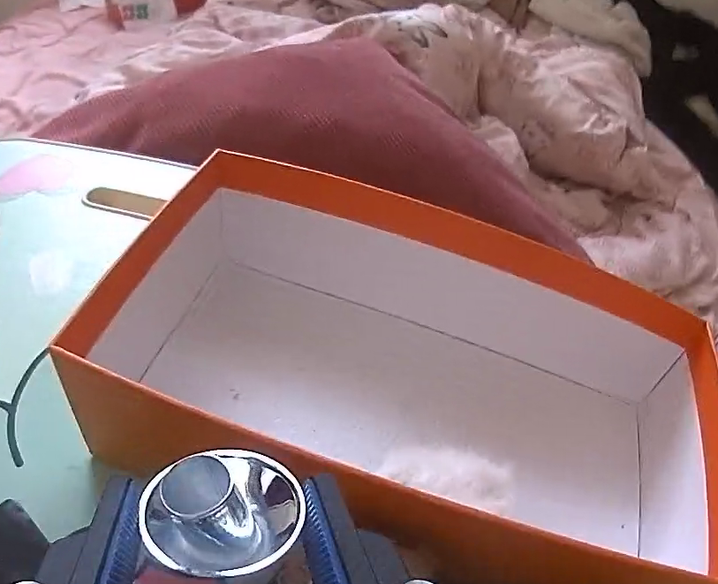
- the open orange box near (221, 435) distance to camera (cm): 14.0
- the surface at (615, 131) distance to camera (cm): 56.6
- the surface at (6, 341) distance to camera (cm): 21.4
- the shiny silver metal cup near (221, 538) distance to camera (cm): 9.9
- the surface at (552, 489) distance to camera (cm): 21.1
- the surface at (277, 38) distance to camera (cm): 77.5
